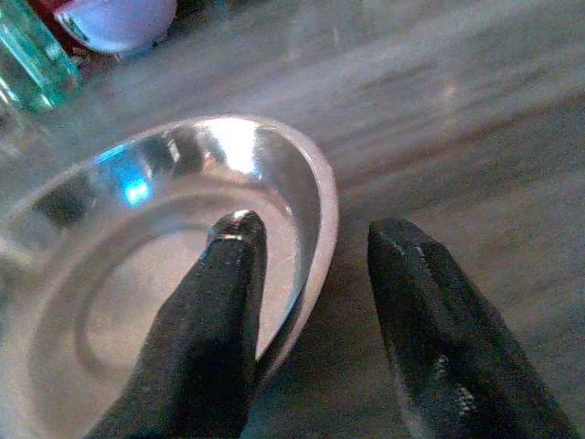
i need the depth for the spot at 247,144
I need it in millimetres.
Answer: 179 mm
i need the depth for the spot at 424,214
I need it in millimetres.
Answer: 130 mm
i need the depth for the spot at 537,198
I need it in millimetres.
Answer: 120 mm
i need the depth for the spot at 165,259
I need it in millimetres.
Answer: 175 mm
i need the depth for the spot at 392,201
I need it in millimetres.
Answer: 139 mm
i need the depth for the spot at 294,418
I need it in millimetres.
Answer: 89 mm
